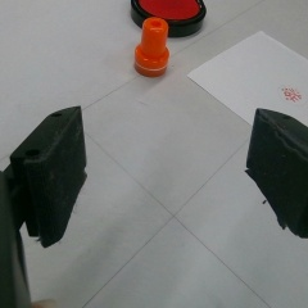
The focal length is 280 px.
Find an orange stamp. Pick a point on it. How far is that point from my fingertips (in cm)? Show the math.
Where the fingertips would meet: pixel (161, 141), depth: about 10.8 cm
Orange stamp: pixel (153, 48), depth: about 19.5 cm
Ahead = object depth - fingertip depth = 19.5 - 10.8 = 8.7 cm
Right of the fingertips: about -0.2 cm
Down from the fingertips: about -7.0 cm
Straight-line distance = sqrt(ahead^2 + right^2 + down^2) = sqrt(8.7^2 + (-0.2)^2 + (-7.0)^2) = 11.2 cm
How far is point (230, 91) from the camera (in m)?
0.21
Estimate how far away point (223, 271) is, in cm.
13.9
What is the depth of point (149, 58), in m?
0.20
